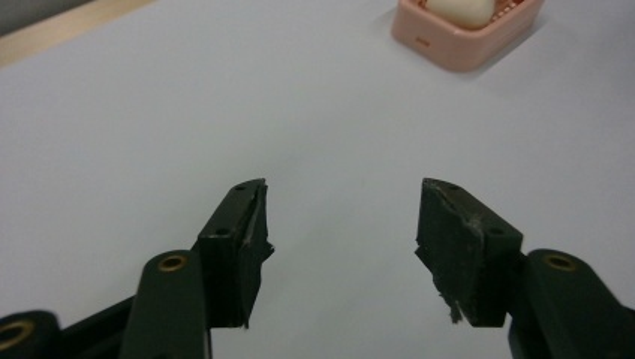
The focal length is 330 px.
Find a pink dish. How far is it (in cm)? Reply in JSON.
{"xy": [456, 39], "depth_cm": 24.9}
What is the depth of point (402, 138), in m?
0.238
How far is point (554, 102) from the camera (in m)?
0.255
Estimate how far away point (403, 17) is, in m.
0.273
